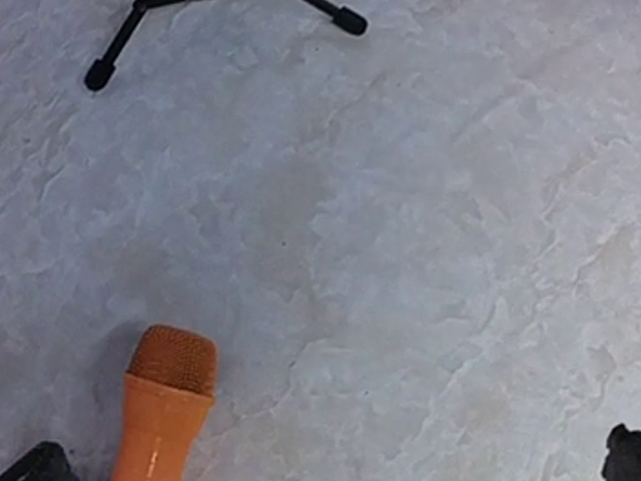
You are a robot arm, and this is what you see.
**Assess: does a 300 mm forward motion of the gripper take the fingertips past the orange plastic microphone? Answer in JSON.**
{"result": true}

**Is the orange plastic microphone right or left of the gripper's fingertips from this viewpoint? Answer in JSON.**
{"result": "left"}

